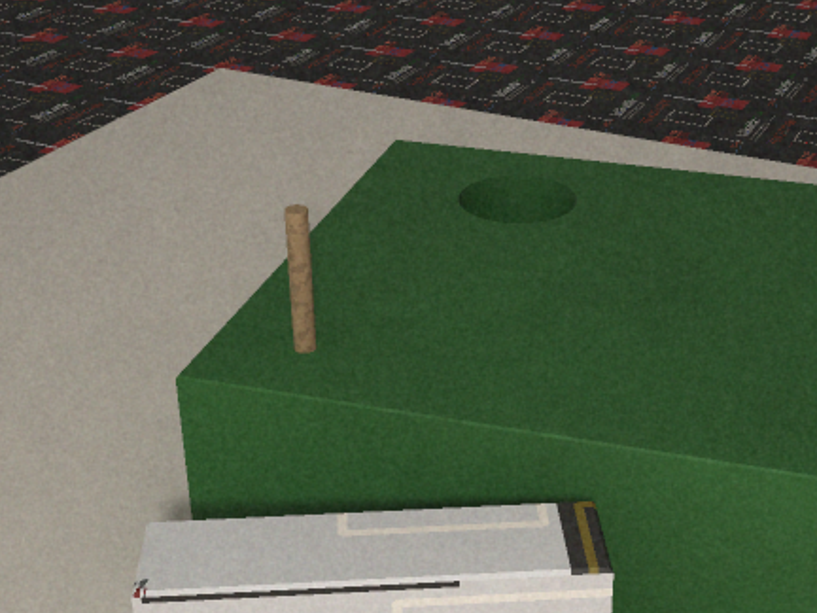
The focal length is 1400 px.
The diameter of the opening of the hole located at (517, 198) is 3.3 centimetres.
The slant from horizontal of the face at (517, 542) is 0 deg.
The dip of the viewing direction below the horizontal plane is 28 deg.
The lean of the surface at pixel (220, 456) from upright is 0 deg.
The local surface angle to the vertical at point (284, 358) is 89 deg.
